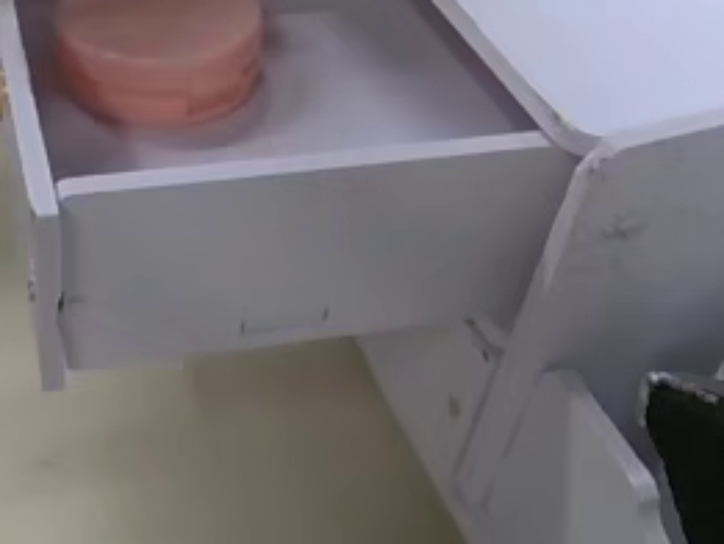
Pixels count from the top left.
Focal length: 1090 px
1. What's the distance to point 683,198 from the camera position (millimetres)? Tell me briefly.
Maybe 223 millimetres.
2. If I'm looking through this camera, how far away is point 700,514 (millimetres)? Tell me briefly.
Close to 99 millimetres.
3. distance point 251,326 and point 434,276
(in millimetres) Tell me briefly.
Close to 40 millimetres.
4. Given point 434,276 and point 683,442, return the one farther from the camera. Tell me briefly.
It would be point 434,276.
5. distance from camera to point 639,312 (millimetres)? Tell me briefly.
Approximately 244 millimetres.
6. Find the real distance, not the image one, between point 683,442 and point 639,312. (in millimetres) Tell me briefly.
About 144 millimetres, straight-line.
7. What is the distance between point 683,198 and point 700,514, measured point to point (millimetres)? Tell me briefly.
Roughly 133 millimetres.
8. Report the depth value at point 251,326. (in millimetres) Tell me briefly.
Maybe 219 millimetres.
